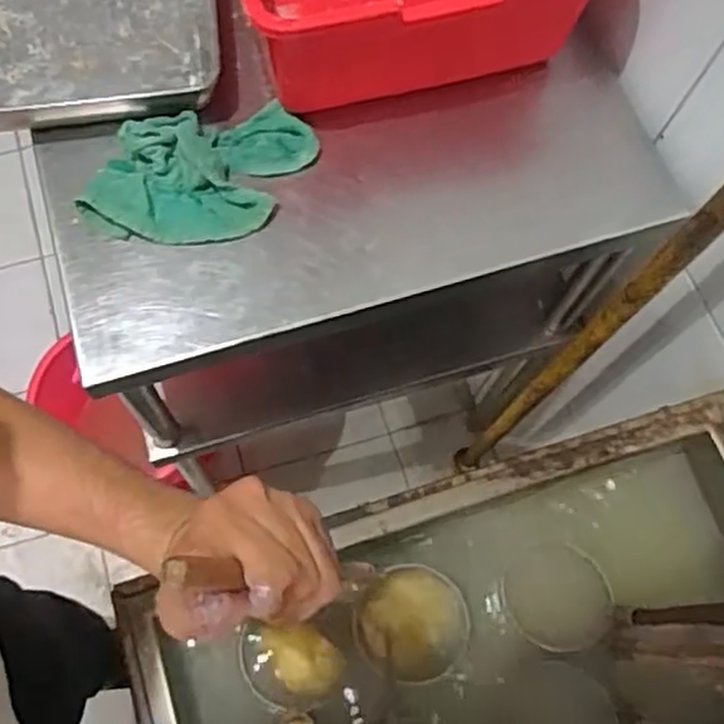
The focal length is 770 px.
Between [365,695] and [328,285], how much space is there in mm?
368

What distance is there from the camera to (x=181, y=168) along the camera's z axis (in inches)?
28.57

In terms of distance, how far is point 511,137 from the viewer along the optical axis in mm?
799

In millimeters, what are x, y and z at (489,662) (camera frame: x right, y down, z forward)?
(107, 268, 712)

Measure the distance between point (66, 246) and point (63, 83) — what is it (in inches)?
7.61

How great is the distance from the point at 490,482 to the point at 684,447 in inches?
8.19

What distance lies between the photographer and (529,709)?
698 mm

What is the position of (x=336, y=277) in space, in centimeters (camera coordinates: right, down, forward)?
(-2.9, -8.0, 72.5)

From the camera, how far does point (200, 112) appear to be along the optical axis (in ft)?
2.461

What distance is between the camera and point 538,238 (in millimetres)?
748

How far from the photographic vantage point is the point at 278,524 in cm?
38.8

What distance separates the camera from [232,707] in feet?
2.235

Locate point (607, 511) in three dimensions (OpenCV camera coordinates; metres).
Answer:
(0.233, 0.145, 0.789)

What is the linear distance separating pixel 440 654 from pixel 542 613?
0.110 m

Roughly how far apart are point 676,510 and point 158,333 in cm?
52.3

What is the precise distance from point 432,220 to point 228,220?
0.651 ft

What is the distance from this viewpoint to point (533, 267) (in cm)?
75.3

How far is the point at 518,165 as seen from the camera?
2.583 ft
